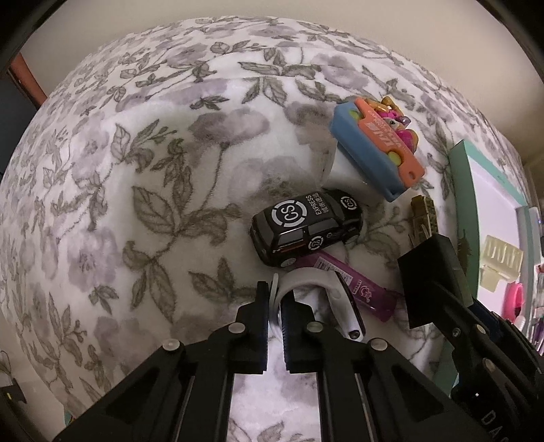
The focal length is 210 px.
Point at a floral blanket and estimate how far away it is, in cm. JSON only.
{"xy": [136, 180], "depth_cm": 14.4}
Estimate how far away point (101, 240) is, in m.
0.131
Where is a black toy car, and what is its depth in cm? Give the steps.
Pixel: (299, 226)
Endpoints: (296, 197), (316, 250)
Span in the image = sqrt((316 - 296)**2 + (250 - 197)**2) = 57 px
Actual span ~ 3.2 cm
Depth = focal length * actual span / span in the image = 210 * 3.2 / 57 = 11.8 cm
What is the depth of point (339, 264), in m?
0.127
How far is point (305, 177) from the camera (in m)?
0.149
